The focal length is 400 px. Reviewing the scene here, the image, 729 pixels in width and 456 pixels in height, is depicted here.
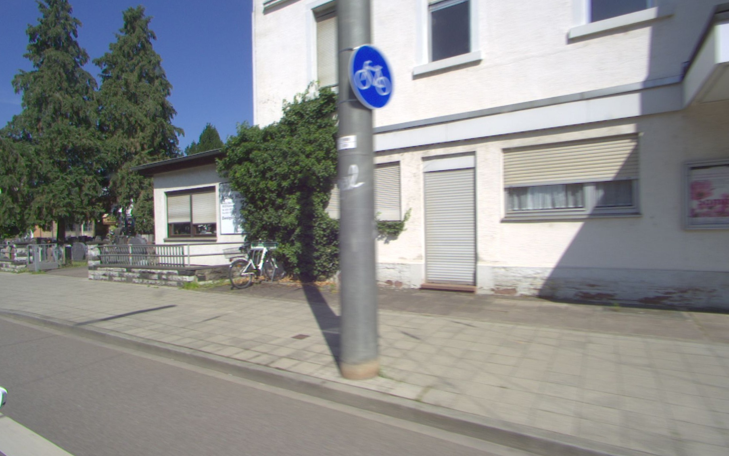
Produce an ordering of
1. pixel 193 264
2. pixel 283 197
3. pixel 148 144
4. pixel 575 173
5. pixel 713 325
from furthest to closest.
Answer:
pixel 148 144 > pixel 193 264 > pixel 283 197 > pixel 575 173 > pixel 713 325

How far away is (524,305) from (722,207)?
10.4 ft

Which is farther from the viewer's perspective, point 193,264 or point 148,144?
point 148,144

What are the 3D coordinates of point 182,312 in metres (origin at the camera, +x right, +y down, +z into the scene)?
(-3.31, 1.47, 7.14)

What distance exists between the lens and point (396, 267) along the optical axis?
885 centimetres

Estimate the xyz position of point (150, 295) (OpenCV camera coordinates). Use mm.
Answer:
(-4813, 1465, 8803)

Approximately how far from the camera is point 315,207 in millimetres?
4104

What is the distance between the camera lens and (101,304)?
7.90 metres

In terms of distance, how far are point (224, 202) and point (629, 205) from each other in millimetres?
10036

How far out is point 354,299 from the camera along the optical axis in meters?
7.93

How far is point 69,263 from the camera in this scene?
678 inches

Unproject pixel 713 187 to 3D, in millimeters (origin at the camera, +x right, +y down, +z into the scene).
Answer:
(5319, -593, 6147)

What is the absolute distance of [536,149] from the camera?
293 inches

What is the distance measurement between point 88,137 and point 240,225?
19.7 meters

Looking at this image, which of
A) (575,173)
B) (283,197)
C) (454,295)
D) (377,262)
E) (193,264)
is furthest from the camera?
(193,264)

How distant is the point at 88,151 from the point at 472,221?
26.0m

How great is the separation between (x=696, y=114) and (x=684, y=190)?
3.74ft

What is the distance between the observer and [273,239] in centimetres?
1037

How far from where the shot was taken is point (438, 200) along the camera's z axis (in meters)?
8.44

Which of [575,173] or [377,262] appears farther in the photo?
[377,262]

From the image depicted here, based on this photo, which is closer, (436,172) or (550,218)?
(550,218)

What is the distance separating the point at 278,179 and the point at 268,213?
2.96 feet

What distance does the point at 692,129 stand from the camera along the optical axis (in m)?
6.29
